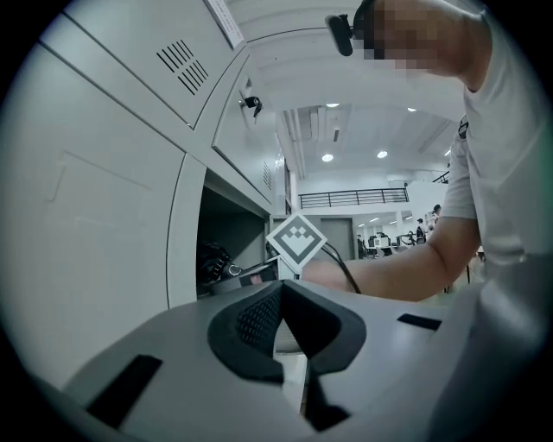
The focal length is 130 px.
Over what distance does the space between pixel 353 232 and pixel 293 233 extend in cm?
27.9

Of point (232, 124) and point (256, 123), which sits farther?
point (256, 123)

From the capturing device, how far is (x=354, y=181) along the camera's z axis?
218.08 inches

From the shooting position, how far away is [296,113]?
3.400 meters

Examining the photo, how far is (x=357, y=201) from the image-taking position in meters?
5.397

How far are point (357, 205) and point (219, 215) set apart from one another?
623.9 centimetres

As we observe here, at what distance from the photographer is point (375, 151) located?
4473 millimetres

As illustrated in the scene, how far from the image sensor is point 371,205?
5.193m

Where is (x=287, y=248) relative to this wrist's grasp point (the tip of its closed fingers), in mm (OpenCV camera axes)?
(4, -14, 63)

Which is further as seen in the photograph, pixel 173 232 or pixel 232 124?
pixel 232 124

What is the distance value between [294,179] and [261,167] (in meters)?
5.846

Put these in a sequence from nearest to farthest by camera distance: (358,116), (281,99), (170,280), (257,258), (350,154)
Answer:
(170,280) → (257,258) → (281,99) → (358,116) → (350,154)

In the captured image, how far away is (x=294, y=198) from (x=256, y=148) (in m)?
5.631

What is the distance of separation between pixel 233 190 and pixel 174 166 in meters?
0.109

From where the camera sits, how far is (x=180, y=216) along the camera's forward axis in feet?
0.330

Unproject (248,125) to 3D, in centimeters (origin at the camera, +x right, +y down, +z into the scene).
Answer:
(-6.3, -19.7, 23.7)

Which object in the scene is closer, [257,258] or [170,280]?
[170,280]

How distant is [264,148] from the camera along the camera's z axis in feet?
1.124

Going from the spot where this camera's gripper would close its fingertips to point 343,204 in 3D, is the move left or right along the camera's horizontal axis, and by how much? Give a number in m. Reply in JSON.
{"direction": "right", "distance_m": 2.957}

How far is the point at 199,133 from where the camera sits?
119 mm

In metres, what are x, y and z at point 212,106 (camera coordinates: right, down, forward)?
(-0.089, -0.154, 0.134)

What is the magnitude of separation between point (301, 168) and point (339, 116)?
2717 mm

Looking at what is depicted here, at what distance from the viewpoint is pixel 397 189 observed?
4.874 meters

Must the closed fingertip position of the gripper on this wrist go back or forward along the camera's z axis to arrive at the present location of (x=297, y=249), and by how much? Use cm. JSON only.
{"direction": "forward", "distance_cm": 6.4}

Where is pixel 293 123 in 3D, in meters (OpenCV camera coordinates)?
(0.509, -3.191, 3.779)

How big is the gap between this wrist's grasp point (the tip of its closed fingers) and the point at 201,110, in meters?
0.211

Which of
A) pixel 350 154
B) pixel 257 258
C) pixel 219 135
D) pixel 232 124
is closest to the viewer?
pixel 219 135
